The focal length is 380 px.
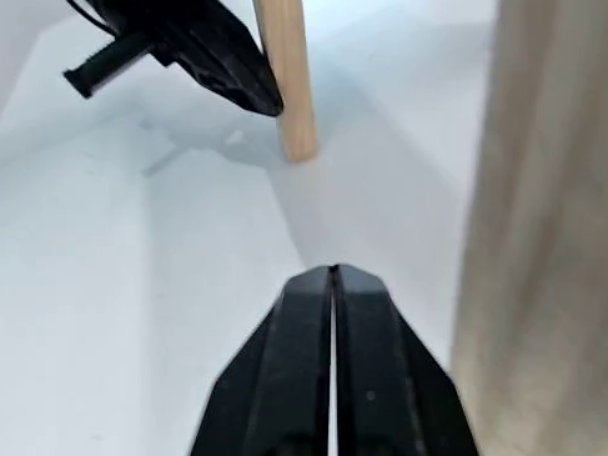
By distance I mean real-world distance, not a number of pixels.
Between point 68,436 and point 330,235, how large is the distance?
143mm

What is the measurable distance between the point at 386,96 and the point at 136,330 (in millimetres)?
200

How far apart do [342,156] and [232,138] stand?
0.290 feet

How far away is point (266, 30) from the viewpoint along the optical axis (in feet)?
0.626

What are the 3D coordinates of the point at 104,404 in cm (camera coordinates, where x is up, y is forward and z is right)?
(-7.6, 16.0, -8.6)

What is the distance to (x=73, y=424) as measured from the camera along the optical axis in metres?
0.159

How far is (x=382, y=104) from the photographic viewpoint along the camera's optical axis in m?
0.245

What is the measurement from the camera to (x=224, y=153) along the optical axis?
262mm

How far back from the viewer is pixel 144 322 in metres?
0.184

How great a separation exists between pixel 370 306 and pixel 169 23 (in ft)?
0.607

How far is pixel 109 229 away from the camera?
244 mm

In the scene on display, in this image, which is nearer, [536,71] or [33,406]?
[536,71]

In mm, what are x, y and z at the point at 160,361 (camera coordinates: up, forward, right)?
(-59, 167, -64)

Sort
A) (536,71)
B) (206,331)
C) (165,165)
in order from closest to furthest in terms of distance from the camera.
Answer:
(536,71), (206,331), (165,165)

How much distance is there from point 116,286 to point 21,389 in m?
0.062

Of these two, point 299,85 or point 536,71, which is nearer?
point 536,71

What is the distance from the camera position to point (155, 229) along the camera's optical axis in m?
0.230

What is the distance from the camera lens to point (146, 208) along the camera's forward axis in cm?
24.7

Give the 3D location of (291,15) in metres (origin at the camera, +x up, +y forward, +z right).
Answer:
(0.098, 0.187, -0.005)

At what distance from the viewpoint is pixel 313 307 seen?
0.075m

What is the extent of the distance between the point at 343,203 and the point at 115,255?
13.6cm

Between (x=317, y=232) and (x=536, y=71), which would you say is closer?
(x=536, y=71)

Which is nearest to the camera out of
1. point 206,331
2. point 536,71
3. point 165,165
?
point 536,71
